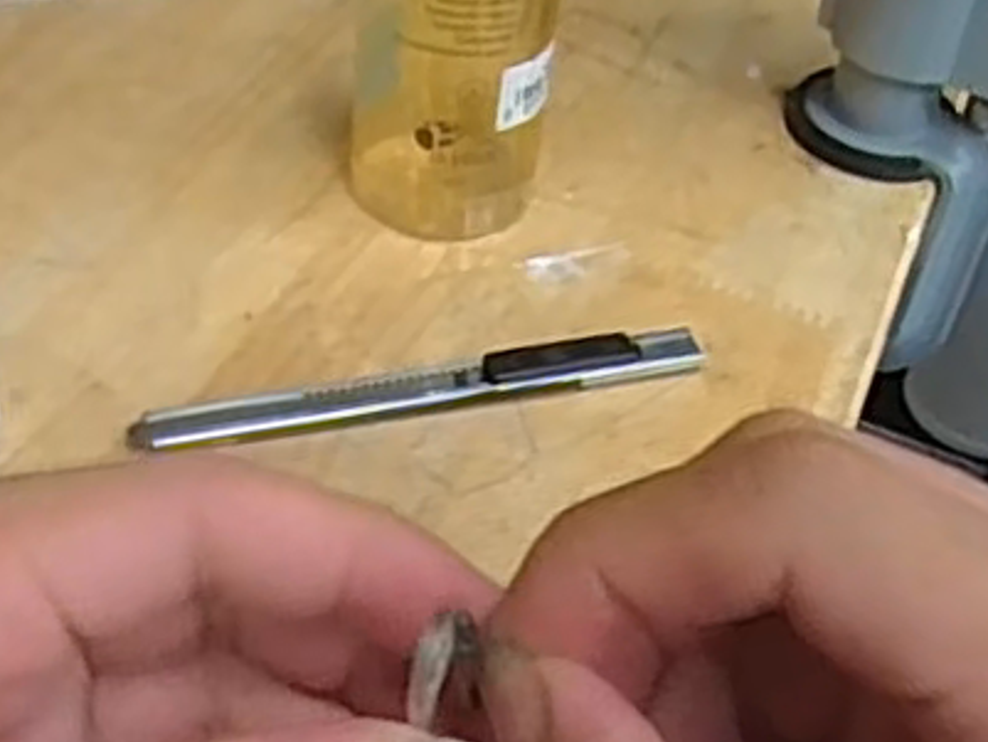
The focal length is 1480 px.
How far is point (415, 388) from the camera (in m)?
0.338
